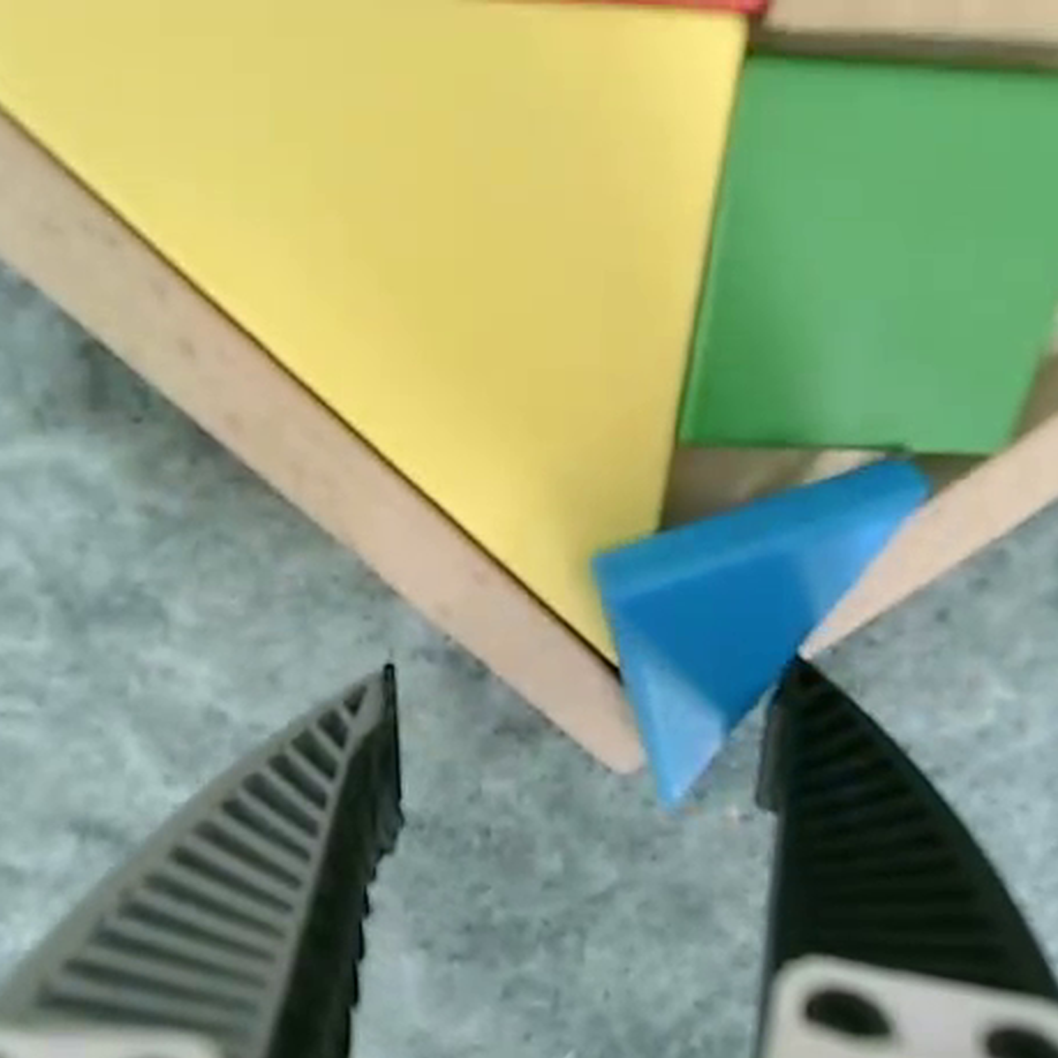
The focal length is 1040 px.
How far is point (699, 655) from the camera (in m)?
0.112
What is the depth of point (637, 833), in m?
0.152
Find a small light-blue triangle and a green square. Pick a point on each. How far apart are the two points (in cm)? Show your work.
Small light-blue triangle: at (736, 609), depth ~ 10.9 cm
Green square: at (897, 243), depth ~ 9.6 cm
Difference across the image ~ 3.7 cm
Depth difference = 10.9 - 9.6 = 1.3 cm
Distance = sqrt(difference across the image**2 + depth difference**2) = sqrt(3.7**2 + 1.3**2) = 3.9 cm
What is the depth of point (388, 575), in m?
0.115
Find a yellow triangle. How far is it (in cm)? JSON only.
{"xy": [369, 231], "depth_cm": 9.4}
